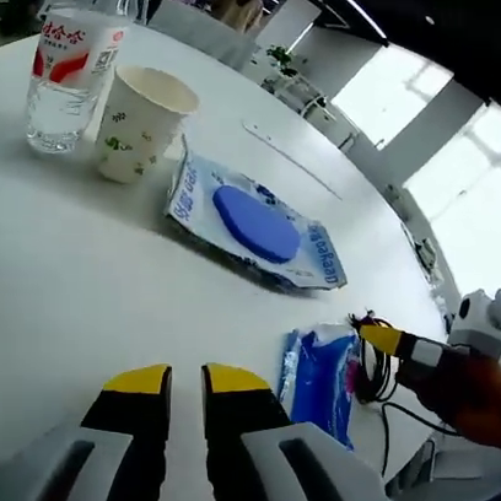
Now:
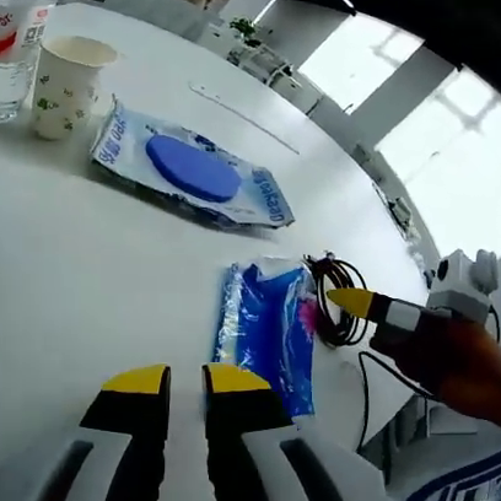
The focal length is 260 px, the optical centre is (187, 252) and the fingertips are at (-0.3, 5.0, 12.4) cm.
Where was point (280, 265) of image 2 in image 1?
[334, 331]
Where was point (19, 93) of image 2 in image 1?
[81, 124]
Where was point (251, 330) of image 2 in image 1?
[305, 393]
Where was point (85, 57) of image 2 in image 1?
[159, 93]
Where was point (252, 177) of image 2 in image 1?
[308, 233]
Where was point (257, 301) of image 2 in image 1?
[311, 364]
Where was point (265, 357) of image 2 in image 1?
[315, 418]
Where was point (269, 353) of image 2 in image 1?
[319, 415]
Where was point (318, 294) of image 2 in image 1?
[360, 354]
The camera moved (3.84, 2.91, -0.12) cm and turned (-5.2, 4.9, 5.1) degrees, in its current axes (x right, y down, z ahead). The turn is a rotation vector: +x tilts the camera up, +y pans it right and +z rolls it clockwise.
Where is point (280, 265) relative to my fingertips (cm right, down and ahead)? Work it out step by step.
In image 1: (334, 331)
Lens distortion: too large to triangulate
Estimated depth ≈ 21.4 cm
Right of the camera ≈ 8.1 cm
Down from the camera ≈ 1.2 cm
From the fingertips = (right, down, depth) - fingertips = (8.1, 1.2, 21.4) - (-0.3, 5.0, 12.4) = (8.4, -3.8, 9.0) cm
Is that point where the fingertips would close? no
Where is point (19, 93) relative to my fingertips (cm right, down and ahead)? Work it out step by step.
In image 1: (81, 124)
Lens distortion: too large to triangulate
Estimated depth ≈ 15.2 cm
Right of the camera ≈ -14.0 cm
Down from the camera ≈ -13.2 cm
From the fingertips = (right, down, depth) - fingertips = (-14.0, -13.2, 15.2) - (-0.3, 5.0, 12.4) = (-13.7, -18.2, 2.8) cm
Is that point where the fingertips would close? no
